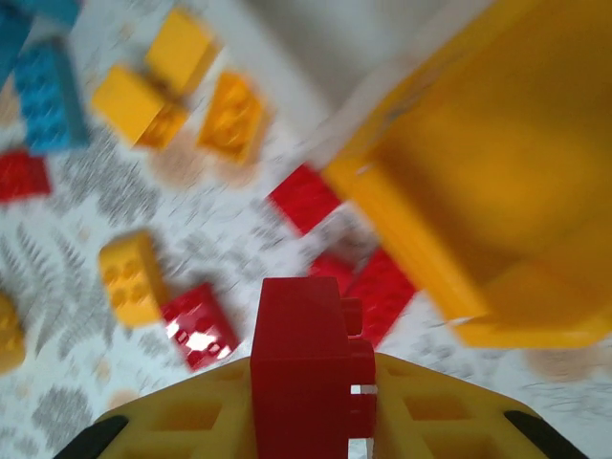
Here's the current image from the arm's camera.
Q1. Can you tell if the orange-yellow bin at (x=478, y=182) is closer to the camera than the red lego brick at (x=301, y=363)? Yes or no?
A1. No.

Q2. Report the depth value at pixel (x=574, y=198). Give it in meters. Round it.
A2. Pixel (x=574, y=198) sits about 0.20 m away.

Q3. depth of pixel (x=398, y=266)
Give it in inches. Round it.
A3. Roughly 8 in from the viewpoint.

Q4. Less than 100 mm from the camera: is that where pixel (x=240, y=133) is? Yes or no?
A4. No.

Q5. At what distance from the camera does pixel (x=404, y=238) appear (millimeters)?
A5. The camera is 186 mm from pixel (x=404, y=238).

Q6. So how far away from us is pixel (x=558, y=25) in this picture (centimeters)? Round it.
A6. Estimated at 19 cm.

